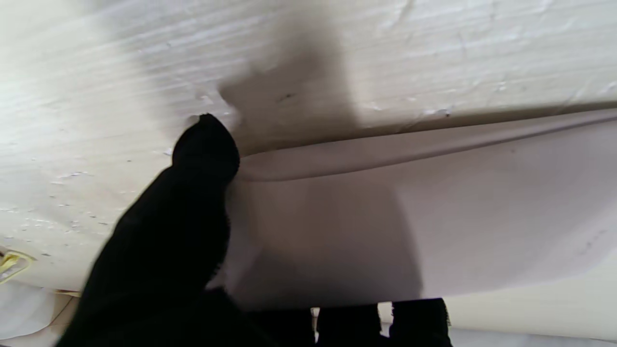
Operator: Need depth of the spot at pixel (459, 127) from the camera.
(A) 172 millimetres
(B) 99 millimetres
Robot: B
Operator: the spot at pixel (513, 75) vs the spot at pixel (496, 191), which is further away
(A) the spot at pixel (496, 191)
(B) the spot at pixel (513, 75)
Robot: A
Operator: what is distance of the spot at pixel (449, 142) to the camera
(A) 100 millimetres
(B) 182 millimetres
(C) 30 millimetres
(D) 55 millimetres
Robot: A
